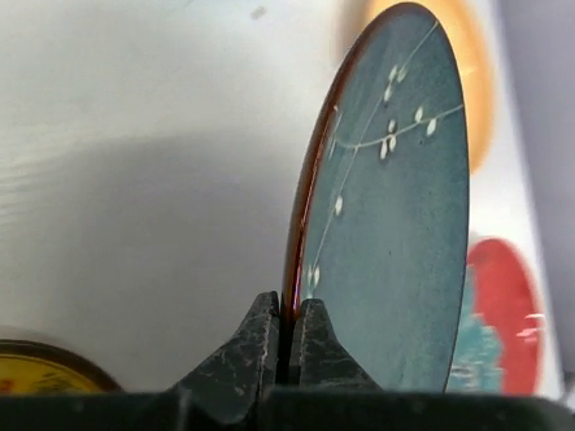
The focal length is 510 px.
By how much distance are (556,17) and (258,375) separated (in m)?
0.69

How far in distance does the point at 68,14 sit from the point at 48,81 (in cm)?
3.7

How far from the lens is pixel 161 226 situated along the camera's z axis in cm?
28.9

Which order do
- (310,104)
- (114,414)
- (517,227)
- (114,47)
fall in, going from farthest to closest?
(517,227)
(310,104)
(114,47)
(114,414)

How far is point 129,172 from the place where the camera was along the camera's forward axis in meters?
0.28

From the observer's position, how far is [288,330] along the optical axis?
11.5 cm

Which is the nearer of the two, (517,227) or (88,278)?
(88,278)

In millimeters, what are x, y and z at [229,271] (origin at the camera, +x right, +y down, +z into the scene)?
(-36, 35, 316)

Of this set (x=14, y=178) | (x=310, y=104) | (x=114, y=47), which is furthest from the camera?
(x=310, y=104)

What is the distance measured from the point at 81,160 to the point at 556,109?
1.960 feet

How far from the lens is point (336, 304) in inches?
7.10

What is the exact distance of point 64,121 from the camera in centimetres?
26.0

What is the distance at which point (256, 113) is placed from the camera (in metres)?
0.34

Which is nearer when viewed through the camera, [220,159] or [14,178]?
[14,178]

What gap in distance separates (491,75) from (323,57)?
236 millimetres

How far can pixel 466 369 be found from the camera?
0.48 meters

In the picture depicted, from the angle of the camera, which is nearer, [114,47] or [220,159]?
[114,47]

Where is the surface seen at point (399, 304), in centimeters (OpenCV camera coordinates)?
(5.0, 4.0, 22.6)

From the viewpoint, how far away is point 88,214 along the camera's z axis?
0.865 ft

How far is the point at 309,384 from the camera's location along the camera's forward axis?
8.1cm

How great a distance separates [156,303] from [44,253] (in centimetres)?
6.3

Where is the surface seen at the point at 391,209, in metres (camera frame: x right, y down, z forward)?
(0.043, -0.002, 0.211)

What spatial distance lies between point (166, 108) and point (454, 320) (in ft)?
0.66
